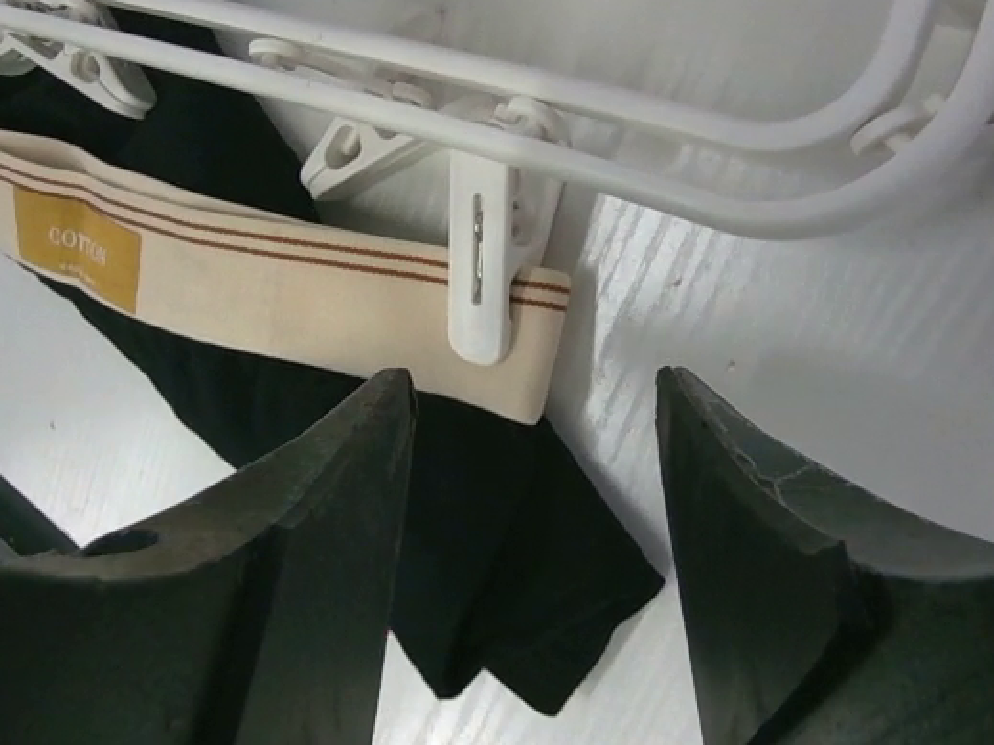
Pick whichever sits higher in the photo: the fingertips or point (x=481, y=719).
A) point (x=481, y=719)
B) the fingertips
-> B) the fingertips
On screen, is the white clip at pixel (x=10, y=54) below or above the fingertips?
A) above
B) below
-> A) above
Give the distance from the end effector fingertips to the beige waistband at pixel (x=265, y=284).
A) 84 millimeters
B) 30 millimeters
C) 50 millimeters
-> A) 84 millimeters
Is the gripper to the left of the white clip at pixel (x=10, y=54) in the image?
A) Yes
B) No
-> B) No
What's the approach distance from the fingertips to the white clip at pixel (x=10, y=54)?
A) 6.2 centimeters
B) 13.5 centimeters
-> B) 13.5 centimeters
